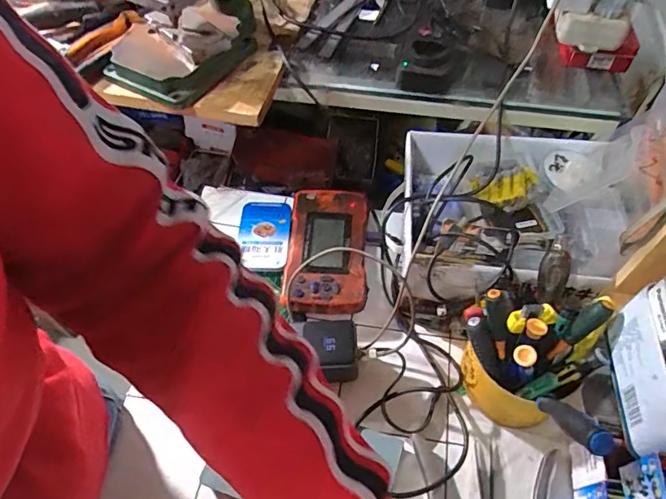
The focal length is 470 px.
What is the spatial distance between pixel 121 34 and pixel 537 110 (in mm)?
506

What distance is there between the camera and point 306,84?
1.889 feet

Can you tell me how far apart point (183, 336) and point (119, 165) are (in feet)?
0.321

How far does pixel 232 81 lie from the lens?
0.541 m

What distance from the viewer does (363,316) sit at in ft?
1.781

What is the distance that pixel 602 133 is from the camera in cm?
54.8

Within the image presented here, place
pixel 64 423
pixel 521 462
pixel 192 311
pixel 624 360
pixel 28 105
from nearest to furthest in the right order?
pixel 28 105 < pixel 192 311 < pixel 64 423 < pixel 624 360 < pixel 521 462

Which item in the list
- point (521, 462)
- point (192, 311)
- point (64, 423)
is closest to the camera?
point (192, 311)

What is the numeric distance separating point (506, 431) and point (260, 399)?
1.035 ft

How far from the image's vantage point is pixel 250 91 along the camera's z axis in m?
0.537

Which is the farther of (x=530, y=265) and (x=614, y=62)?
(x=614, y=62)

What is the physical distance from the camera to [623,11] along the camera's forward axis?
0.557 meters

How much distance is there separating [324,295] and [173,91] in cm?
27.2

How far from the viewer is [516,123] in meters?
0.568

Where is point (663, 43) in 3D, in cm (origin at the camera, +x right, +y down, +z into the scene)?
(49.2, -30.7, 67.2)

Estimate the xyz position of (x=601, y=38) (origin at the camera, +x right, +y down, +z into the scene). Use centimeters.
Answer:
(32.3, -25.4, 54.8)

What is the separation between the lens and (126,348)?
0.274 metres

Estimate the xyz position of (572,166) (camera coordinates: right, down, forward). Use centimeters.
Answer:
(28.3, -9.9, 54.2)

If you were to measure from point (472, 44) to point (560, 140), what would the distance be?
0.542ft

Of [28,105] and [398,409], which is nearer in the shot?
[28,105]

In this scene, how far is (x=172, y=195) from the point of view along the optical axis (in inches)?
11.65

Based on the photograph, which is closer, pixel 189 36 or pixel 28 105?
pixel 28 105

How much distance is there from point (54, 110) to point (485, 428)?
1.510 ft
